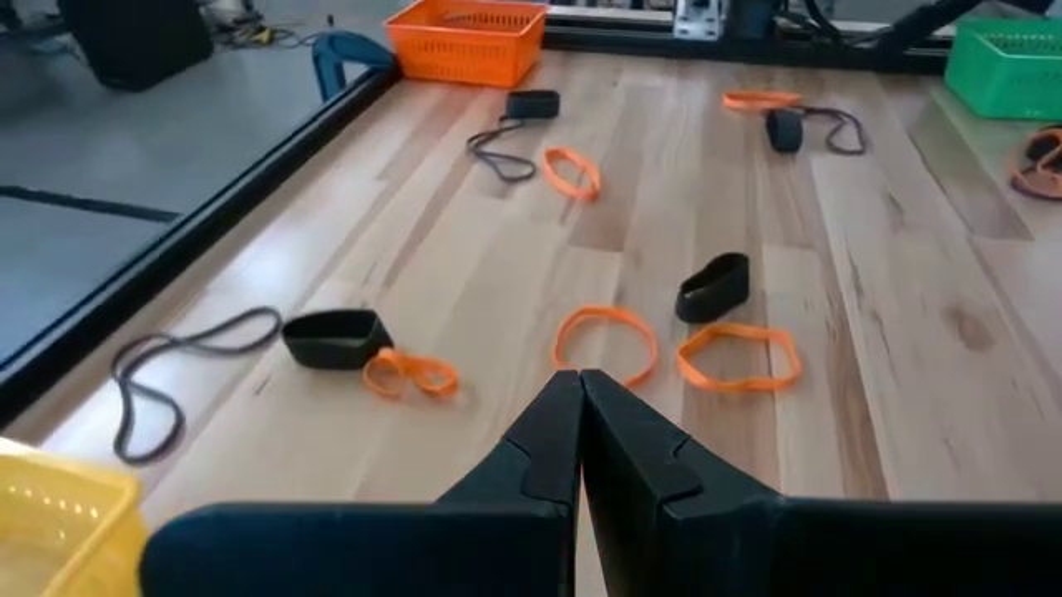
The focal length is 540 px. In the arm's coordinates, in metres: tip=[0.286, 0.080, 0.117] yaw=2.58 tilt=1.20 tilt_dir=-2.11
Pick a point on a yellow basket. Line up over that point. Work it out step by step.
Yellow basket: pixel (72, 523)
Where the gripper would land: below the picture
Error right in the picture ≈ -0.185 m
Error up in the picture ≈ 0.023 m
Picture right, in the arm's axes = (cos(yaw), sin(yaw)) = (cos(2.58), sin(2.58)) = (-0.846, 0.533)
Picture up, in the arm's axes = (-sin(yaw), cos(yaw)) = (-0.533, -0.846)
Move = error right × picture right + error up × picture up = -0.185 × (-0.846, 0.533) + 0.023 × (-0.533, -0.846) = (0.144, -0.118) m
New position = tip + move = (0.286, 0.080) + (0.144, -0.118) = (0.430, -0.038) m
Length of the move = √(0.144² + (-0.118)²) = 0.186 m
Lined up before the move (within 0.02 m)? 0.186 ≥ 0.02, so no
